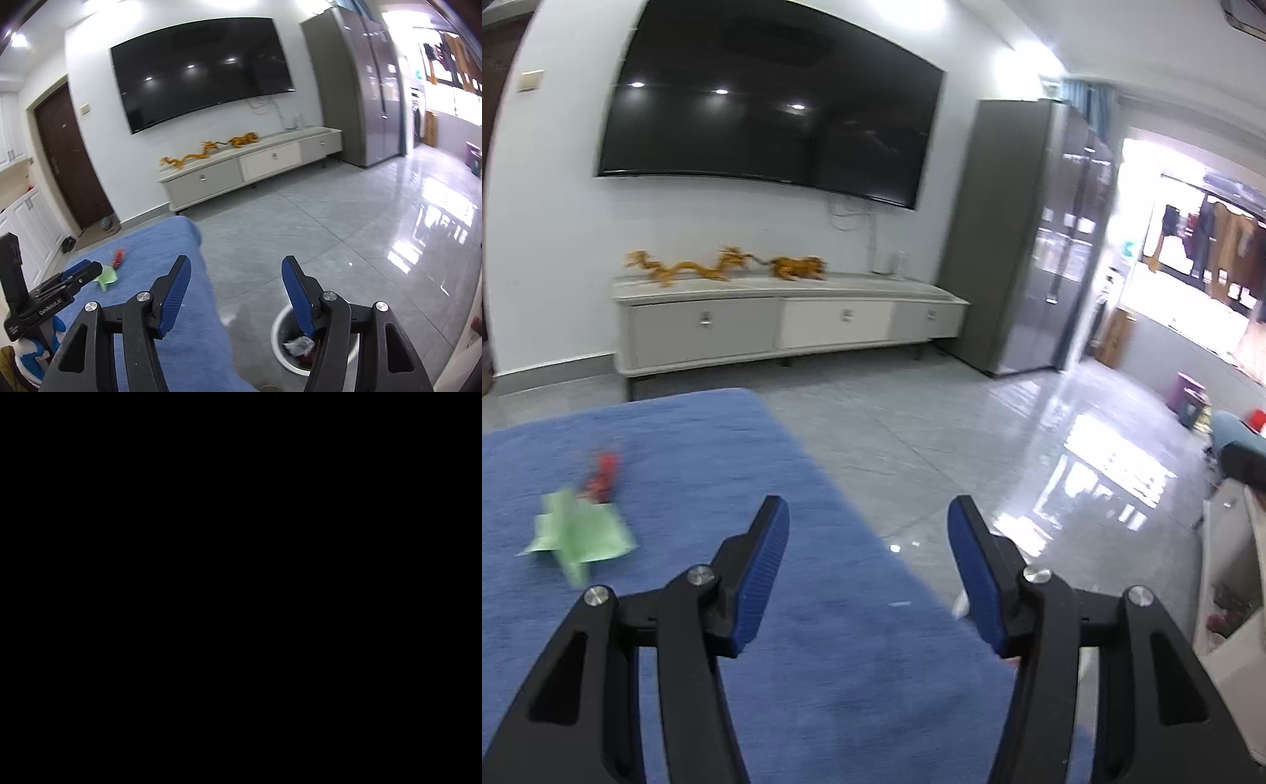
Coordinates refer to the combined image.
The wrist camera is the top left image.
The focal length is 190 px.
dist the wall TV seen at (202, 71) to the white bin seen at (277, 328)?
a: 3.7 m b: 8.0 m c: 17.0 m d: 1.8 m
d
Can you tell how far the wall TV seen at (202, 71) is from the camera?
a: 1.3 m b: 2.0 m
a
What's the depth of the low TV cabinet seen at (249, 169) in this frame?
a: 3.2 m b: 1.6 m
b
